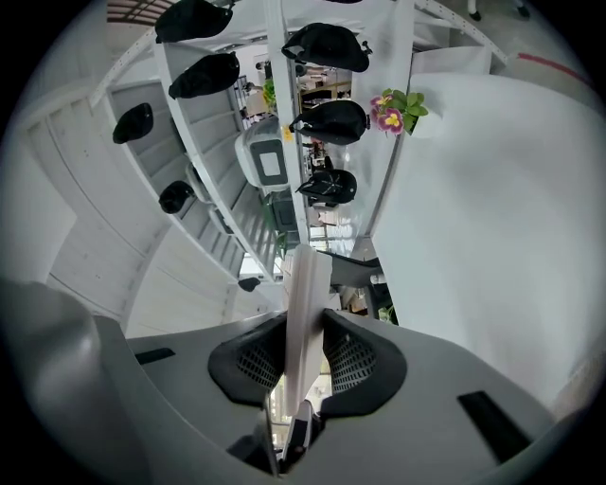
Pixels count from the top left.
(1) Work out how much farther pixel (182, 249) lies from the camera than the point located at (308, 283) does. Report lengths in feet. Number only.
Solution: 5.2
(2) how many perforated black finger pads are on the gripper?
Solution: two
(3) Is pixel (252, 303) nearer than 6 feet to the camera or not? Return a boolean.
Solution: false
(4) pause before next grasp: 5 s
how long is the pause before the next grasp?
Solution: 5 s
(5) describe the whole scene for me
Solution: A fisheye gripper view of a bright indoor space with white shelving and a smooth white surface on the right. Dark caps or similar rounded items are spread along the shelves, and a small plant with pink and yellow flowers stands nearby. A cluttered work area shows through in the background.
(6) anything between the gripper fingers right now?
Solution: a long, flat white piece
